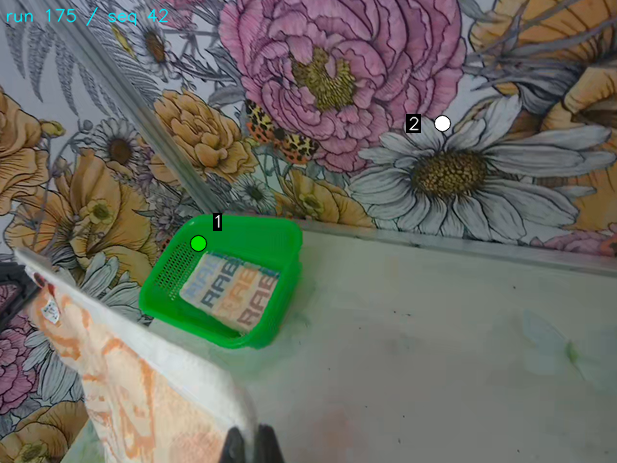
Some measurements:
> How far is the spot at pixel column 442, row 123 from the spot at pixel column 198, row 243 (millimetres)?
593 mm or so.
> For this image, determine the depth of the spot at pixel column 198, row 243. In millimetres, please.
816 mm or so.
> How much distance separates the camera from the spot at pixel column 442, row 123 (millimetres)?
484 mm, roughly.
